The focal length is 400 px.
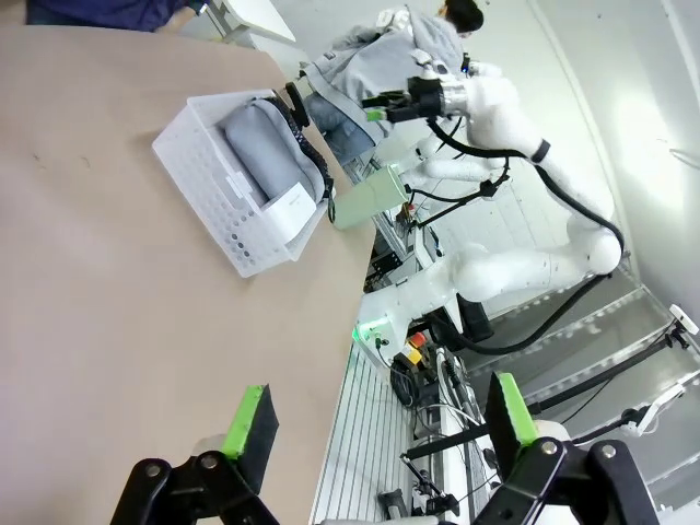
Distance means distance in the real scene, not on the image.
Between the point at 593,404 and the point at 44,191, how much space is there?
11.041 ft

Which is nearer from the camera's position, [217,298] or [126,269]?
[126,269]

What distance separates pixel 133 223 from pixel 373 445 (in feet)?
2.373

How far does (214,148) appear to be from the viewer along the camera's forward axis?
14.95 inches

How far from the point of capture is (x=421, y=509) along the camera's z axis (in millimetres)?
765

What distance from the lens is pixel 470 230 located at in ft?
12.253

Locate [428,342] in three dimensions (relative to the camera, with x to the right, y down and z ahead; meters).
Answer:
(0.270, 0.257, 1.333)

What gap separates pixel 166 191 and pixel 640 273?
4.357m

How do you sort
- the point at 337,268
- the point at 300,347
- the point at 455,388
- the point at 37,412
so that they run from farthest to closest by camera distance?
the point at 455,388 > the point at 337,268 > the point at 300,347 > the point at 37,412

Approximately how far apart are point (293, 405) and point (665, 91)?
289.5 cm

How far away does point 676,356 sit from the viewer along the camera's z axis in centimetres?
238.1

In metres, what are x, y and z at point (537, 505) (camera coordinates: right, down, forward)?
(0.041, 0.052, 0.069)

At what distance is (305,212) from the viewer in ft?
1.697

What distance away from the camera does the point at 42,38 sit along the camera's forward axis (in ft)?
0.904

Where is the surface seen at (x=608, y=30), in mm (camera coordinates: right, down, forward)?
(1855, -1708, 2031)

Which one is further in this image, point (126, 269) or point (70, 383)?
point (126, 269)

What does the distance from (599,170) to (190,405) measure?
387.4 cm

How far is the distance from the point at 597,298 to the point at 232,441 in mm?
4232

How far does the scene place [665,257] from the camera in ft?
8.976

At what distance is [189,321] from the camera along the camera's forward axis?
1.156 feet

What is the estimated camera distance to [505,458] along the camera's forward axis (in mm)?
100

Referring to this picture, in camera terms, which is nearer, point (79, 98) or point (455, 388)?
point (79, 98)

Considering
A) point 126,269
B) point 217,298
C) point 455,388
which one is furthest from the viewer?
point 455,388
